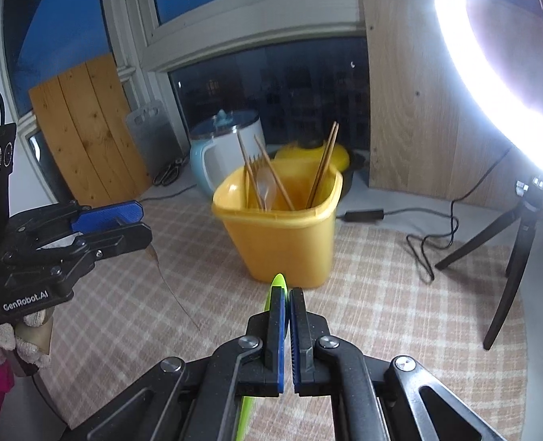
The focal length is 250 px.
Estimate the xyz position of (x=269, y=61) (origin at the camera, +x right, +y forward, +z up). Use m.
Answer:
(-0.010, 0.522, 0.397)

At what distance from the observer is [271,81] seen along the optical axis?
1.833 ft

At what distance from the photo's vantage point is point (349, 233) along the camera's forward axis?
0.398m

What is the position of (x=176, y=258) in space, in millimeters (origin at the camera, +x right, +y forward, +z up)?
(-175, 428, -69)

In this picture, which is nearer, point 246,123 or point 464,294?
point 464,294

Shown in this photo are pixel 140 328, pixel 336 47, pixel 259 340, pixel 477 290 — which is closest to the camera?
pixel 259 340

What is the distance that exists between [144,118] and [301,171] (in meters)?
0.590

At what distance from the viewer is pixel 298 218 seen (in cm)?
23.7

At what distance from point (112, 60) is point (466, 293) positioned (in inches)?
37.19

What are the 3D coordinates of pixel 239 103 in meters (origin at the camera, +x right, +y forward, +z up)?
(-0.093, 0.639, 0.331)

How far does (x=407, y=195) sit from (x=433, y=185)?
6.1 centimetres

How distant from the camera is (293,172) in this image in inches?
12.87

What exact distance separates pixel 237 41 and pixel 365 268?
0.555 metres

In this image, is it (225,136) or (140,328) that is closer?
(140,328)

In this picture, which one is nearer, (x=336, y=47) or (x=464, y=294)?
(x=464, y=294)

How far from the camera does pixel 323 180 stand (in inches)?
11.80

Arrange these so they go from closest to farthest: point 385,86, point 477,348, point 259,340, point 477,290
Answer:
1. point 259,340
2. point 477,348
3. point 477,290
4. point 385,86

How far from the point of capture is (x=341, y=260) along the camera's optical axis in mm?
359

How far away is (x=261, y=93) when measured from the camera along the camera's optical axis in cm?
59.4

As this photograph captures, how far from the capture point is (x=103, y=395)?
229mm

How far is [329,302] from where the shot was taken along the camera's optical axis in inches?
12.19

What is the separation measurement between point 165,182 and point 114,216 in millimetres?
577

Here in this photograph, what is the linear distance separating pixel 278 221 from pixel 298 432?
0.229 meters
